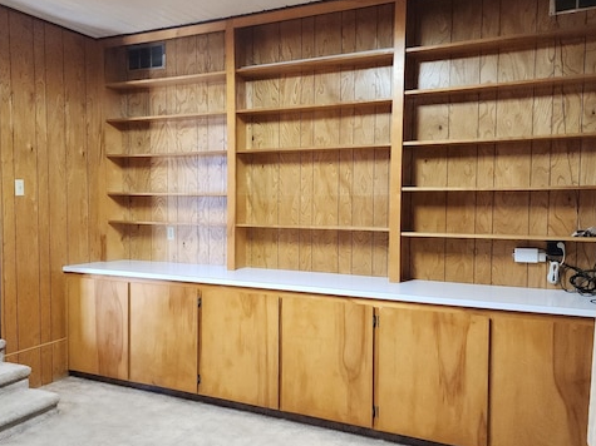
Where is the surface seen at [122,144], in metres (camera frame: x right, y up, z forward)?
(-1.39, 0.62, 4.29)

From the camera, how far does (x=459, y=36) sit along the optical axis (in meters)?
3.26

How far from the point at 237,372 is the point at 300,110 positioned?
171 centimetres

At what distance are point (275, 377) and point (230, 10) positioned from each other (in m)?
2.29

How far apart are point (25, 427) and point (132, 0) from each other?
2.55m

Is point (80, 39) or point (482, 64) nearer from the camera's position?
point (482, 64)

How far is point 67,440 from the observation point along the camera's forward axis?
2.83 meters

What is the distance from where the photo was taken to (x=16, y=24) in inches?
136

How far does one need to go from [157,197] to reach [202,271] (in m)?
0.87

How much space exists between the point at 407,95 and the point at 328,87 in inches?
24.1

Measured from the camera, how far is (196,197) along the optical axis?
13.2 ft

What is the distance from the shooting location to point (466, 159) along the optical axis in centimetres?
328

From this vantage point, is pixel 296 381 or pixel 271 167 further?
pixel 271 167

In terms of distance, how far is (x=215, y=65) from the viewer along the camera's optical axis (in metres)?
3.94

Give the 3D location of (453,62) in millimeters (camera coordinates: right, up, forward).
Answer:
(902, 938, 3291)

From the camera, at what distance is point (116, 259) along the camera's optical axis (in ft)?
13.9

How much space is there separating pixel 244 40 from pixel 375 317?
2.10 m

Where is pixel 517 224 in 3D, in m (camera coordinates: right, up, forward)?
(1.23, -0.01, 3.18)

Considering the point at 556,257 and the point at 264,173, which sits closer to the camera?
the point at 556,257

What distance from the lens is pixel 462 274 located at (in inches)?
130

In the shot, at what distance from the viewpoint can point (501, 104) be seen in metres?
3.19
